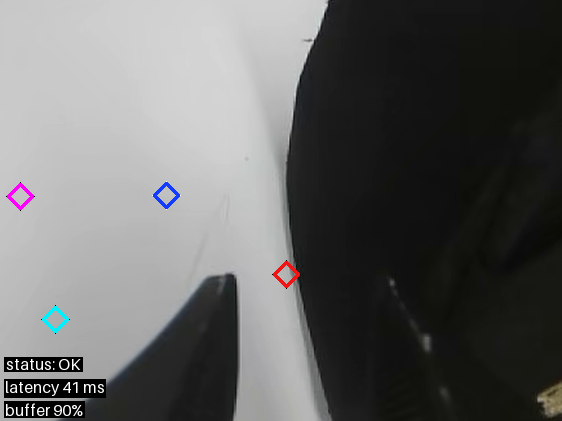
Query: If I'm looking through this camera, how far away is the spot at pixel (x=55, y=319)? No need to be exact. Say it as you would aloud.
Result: Twenty-four centimetres
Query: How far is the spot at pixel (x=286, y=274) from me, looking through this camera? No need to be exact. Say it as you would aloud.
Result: Twenty-five centimetres
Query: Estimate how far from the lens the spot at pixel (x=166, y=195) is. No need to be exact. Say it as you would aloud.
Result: Twenty-seven centimetres
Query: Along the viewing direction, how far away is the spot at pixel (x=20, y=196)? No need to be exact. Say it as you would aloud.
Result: Twenty-seven centimetres
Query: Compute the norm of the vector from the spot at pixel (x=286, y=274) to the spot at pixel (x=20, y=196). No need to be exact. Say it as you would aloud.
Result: Twelve centimetres
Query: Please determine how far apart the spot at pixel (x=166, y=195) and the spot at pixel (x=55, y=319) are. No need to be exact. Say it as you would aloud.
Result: Six centimetres
